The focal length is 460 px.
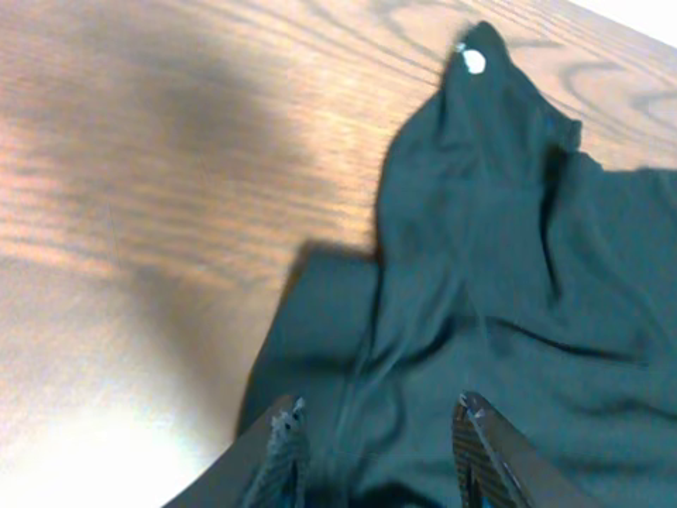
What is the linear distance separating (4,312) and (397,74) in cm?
31.6

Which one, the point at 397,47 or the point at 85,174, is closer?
the point at 85,174

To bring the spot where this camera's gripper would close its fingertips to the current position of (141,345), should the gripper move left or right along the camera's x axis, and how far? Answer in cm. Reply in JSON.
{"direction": "left", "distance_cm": 12.3}

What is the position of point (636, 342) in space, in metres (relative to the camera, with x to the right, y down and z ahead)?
(0.279, 0.083, 0.402)

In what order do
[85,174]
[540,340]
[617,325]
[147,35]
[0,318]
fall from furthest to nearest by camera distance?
[617,325] > [540,340] > [147,35] > [85,174] > [0,318]

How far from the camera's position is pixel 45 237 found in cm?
27.7

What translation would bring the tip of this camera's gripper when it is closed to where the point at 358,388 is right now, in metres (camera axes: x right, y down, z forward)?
(0.006, 0.058, 0.216)

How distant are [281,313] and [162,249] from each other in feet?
0.275

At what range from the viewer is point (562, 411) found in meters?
0.360

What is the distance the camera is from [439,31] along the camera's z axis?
15.95 inches

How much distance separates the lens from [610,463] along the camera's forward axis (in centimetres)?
36.5

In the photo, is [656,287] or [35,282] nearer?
[35,282]

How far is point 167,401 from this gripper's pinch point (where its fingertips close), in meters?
0.219

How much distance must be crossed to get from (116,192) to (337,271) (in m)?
0.148

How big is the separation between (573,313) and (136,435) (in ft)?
1.131

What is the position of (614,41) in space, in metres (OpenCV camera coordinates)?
(0.311, -0.240, 0.485)

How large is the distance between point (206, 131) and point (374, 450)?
0.799 feet

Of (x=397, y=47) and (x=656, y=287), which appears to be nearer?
(x=397, y=47)

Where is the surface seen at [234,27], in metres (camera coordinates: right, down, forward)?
(-0.075, -0.166, 0.343)

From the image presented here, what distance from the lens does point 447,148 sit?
37.8 cm

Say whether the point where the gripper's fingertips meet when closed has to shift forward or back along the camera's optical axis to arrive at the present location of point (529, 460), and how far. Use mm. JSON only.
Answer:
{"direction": "back", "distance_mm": 29}

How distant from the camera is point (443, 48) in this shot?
40.3 cm

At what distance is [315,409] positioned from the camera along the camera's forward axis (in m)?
0.299

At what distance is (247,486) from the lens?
6.2 cm

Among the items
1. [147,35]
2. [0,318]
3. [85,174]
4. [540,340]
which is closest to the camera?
[0,318]

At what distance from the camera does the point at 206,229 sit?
30.6 cm

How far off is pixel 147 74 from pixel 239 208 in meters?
0.107
